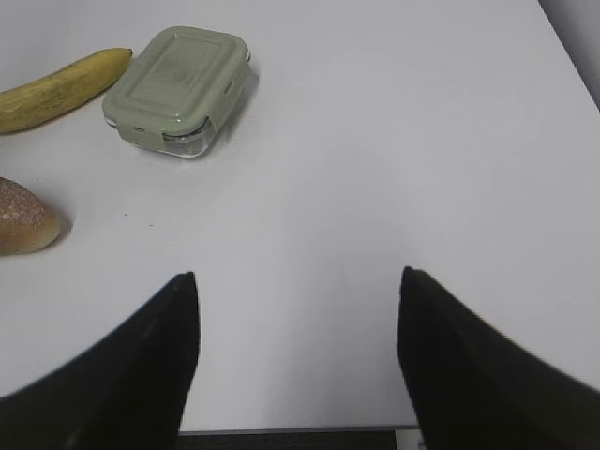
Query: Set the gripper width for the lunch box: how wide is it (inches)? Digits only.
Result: 4.3
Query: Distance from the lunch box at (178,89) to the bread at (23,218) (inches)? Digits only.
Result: 6.5
